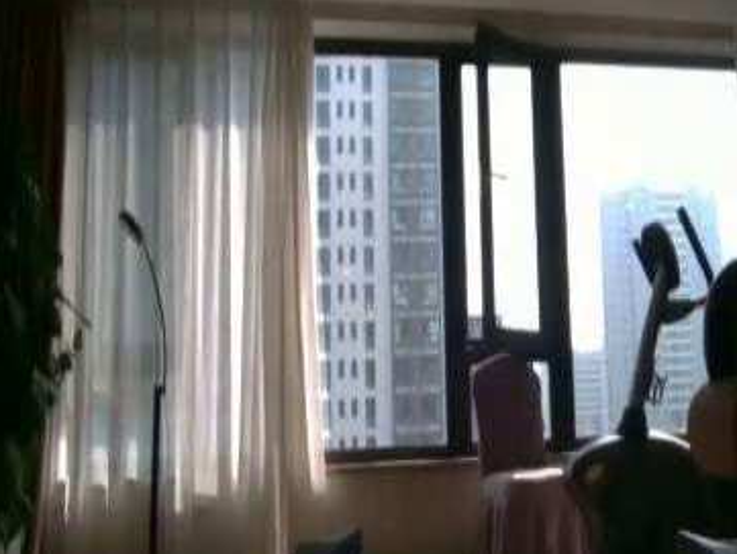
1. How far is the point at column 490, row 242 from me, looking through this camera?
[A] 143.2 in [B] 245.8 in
[A] 143.2 in
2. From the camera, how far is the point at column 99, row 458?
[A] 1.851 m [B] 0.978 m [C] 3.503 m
[C] 3.503 m
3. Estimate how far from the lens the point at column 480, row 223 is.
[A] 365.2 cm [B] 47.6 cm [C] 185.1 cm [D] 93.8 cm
[A] 365.2 cm
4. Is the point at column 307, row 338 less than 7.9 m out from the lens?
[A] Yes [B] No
[A] Yes
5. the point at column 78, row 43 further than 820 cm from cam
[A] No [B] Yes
[A] No
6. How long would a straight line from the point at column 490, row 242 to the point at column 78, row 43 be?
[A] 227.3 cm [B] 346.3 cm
[A] 227.3 cm
